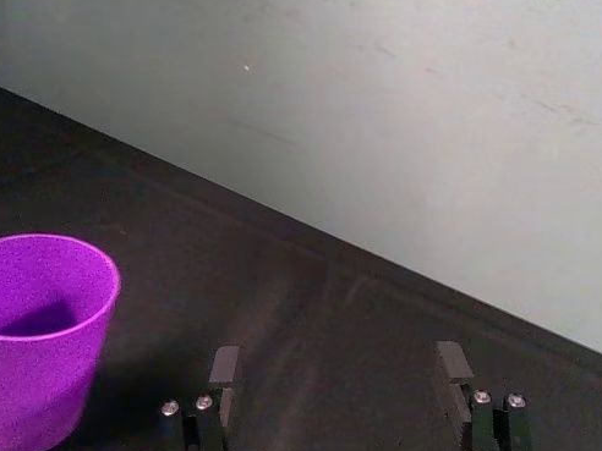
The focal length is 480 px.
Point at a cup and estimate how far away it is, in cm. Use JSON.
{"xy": [26, 358], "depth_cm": 17.1}
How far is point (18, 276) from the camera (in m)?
0.214
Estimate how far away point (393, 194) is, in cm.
72.4
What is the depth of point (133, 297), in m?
0.317
